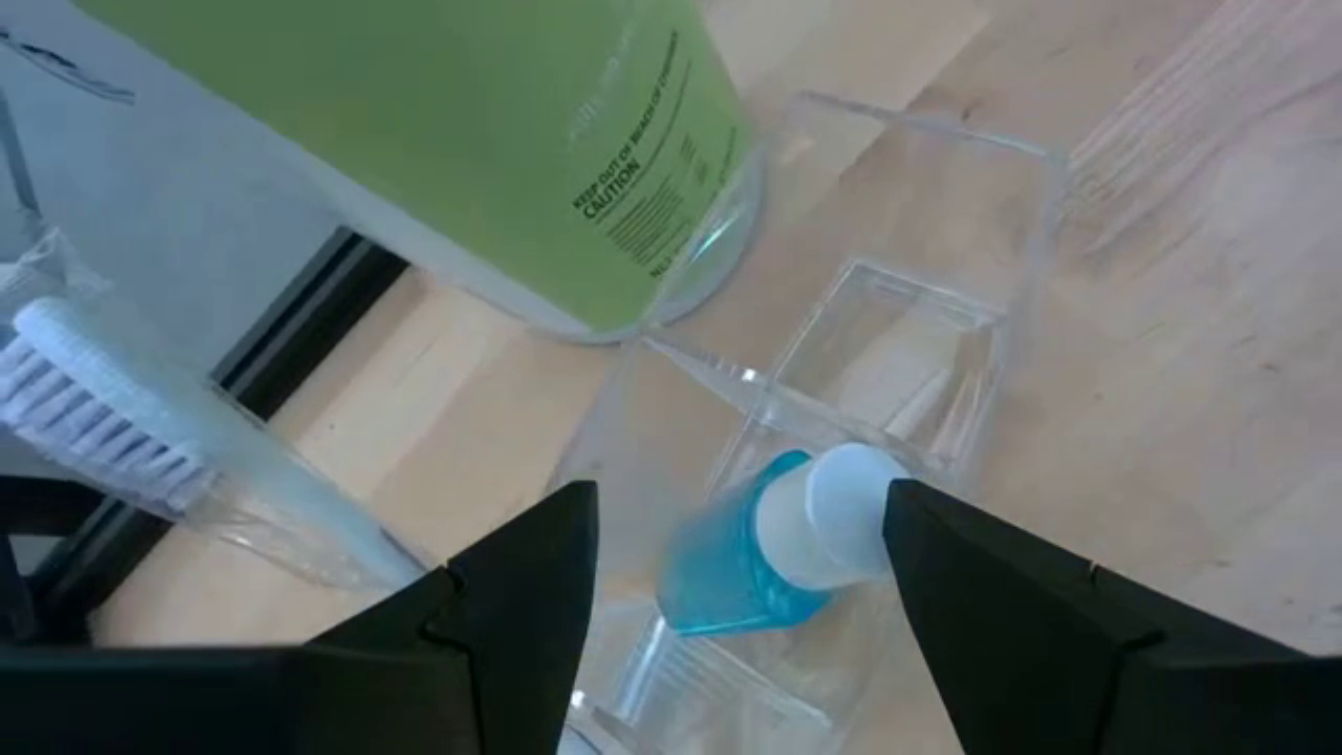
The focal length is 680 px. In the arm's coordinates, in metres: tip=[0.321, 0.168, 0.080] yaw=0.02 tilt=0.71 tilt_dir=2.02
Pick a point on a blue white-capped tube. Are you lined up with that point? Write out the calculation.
Blue white-capped tube: pixel (732, 577)
Going straight down, the gripper lands at: (758, 511)
Error right in the image ≈ -0.009 m
Error up in the image ≈ -0.011 m
Image right, in the arm's axes = (cos(yaw), sin(yaw)) = (cos(0.02), sin(0.02)) = (1.000, 0.020)
Image up, in the arm's axes = (-sin(yaw), cos(yaw)) = (-0.020, 1.000)
Move = error right × image right + error up × image up = -0.009 × (1.000, 0.020) + (-0.011) × (-0.020, 1.000) = (-0.009, -0.011) m
Goal = tip + move = (0.321, 0.168) + (-0.009, -0.011) = (0.312, 0.157) m
Distance to move = √((-0.009)² + (-0.011)²) = 0.014 m
Lined up (within 0.02 m)? 0.014 < 0.02, so yes
